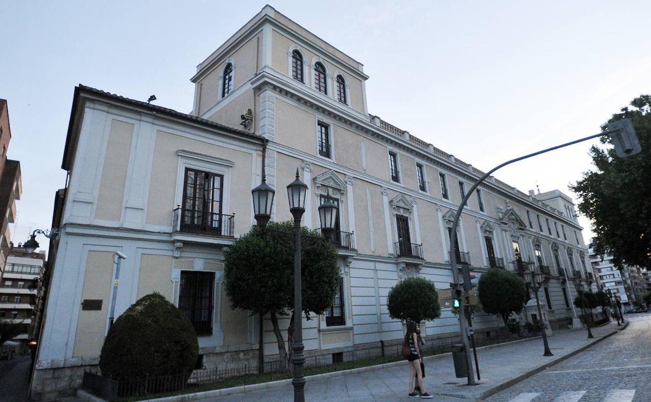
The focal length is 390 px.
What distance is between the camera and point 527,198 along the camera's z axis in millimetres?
38844

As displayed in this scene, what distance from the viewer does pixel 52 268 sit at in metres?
12.1

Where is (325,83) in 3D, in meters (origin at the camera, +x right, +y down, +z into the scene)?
(0.01, -6.30, 20.88)

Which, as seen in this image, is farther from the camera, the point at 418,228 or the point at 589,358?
the point at 418,228

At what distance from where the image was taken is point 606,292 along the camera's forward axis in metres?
50.0

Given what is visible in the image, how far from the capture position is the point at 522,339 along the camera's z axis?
23.6 metres

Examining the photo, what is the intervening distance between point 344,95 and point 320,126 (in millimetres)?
3450

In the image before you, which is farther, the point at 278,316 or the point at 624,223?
the point at 624,223

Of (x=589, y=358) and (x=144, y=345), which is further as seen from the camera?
(x=589, y=358)

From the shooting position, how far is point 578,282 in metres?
37.2

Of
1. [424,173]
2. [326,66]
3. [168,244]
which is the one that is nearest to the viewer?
[168,244]

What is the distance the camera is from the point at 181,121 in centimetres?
1418

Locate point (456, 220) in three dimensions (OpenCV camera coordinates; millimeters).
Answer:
(3713, 541, 11023)

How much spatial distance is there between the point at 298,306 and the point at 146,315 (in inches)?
204

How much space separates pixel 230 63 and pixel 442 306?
16.5m

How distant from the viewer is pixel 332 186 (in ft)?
60.0

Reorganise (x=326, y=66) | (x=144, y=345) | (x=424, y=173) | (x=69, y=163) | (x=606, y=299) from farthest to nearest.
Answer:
(x=606, y=299) > (x=424, y=173) > (x=326, y=66) > (x=69, y=163) > (x=144, y=345)

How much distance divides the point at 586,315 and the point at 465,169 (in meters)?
12.3

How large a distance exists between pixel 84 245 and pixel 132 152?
11.2 ft

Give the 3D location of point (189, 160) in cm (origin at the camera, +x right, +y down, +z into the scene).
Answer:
(-497, -148, 1419)

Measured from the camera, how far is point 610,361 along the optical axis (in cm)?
1283

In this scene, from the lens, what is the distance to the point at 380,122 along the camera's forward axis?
2289cm

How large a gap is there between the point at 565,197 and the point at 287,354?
51091 mm
